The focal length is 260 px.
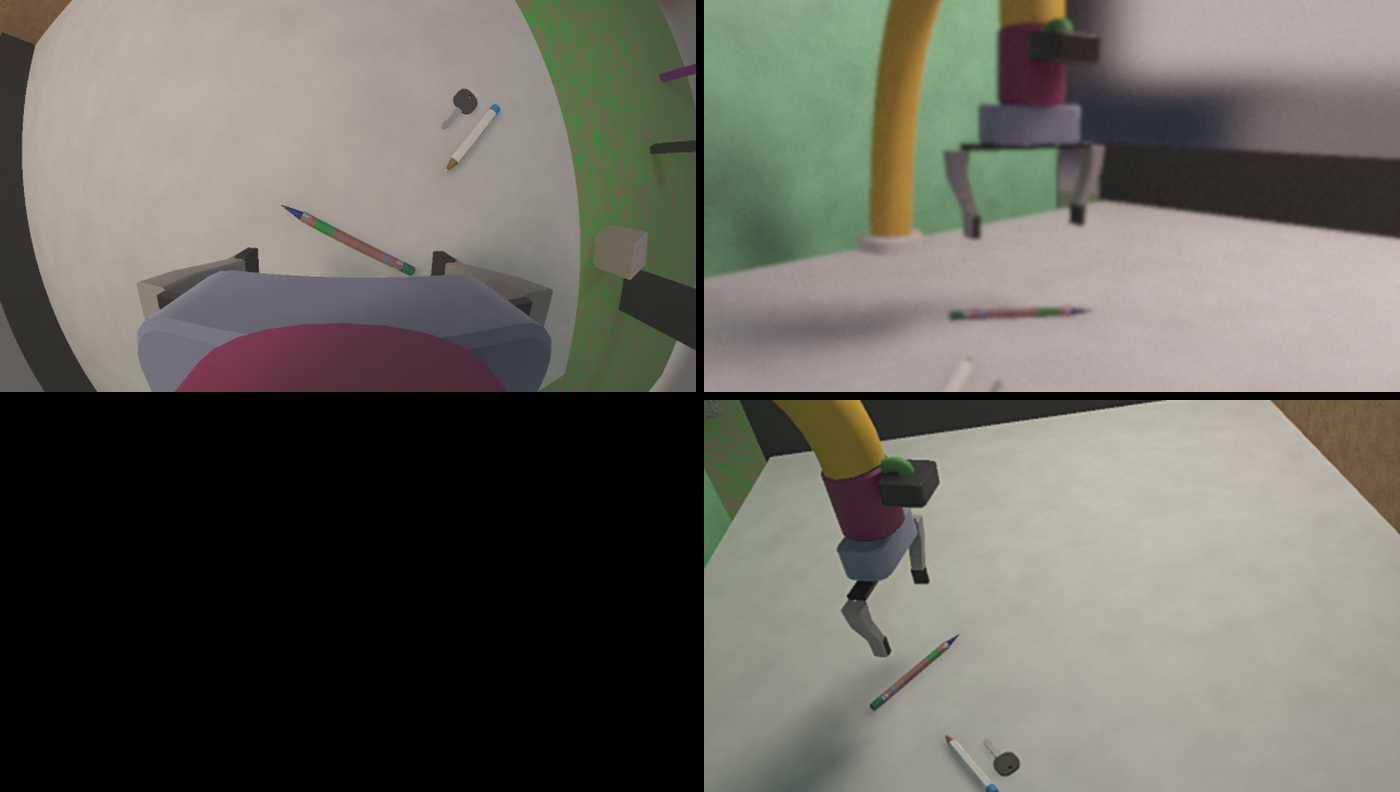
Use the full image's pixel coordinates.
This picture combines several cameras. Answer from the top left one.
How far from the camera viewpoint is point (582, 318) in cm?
91.5

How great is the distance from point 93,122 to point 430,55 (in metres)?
0.454

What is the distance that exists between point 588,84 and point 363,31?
143.8cm

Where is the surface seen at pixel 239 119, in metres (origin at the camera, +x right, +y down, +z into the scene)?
(-0.108, -0.076, 0.231)

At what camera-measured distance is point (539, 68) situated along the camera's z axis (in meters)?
0.227

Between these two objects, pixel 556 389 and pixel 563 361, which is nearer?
pixel 563 361

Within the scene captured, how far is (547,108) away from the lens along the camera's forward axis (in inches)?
9.09

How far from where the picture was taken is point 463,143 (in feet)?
0.749

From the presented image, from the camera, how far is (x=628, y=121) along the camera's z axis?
845 millimetres

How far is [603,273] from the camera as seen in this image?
900 millimetres

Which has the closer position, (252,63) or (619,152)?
(252,63)

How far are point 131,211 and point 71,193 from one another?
0.565 feet

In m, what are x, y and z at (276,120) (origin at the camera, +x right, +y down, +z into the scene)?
(-0.068, -0.072, 0.232)

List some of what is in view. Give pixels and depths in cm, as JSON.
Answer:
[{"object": "key", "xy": [462, 105], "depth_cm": 22.8}, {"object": "pen", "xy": [351, 241], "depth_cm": 22.9}, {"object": "pencil", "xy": [473, 137], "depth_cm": 22.4}]

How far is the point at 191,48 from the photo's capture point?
22.5 cm

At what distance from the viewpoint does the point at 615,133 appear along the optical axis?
851 mm

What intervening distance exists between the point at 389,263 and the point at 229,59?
26.2 cm

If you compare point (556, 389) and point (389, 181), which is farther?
point (556, 389)
